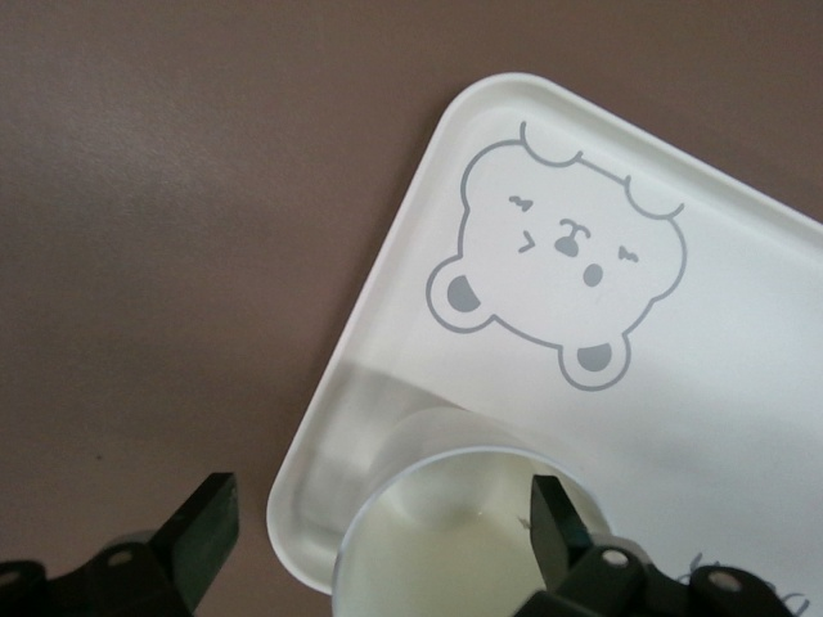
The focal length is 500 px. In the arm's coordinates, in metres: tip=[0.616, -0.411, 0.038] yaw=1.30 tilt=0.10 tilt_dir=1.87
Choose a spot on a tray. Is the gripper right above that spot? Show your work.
Tray: pixel (581, 288)
Spot straight below the gripper: (382, 476)
Gap right in the image ≈ 0.086 m
Gap up in the image ≈ 0.069 m
Image right, in the arm's axes = (cos(yaw), sin(yaw)) = (cos(1.30), sin(1.30)) = (0.267, 0.964)
Image up, in the arm's axes = (-sin(yaw), cos(yaw)) = (-0.964, 0.267)
Move = gap right × image right + gap up × image up = 0.086 × (0.267, 0.964) + 0.069 × (-0.964, 0.267) = (-0.044, 0.101) m
Target = tip + move = (0.616, -0.411) + (-0.044, 0.101) = (0.572, -0.310) m
Length of the move = √((-0.044)² + 0.101²) = 0.110 m
Lined up (within 0.02 m)? 0.110 ≥ 0.02, so no
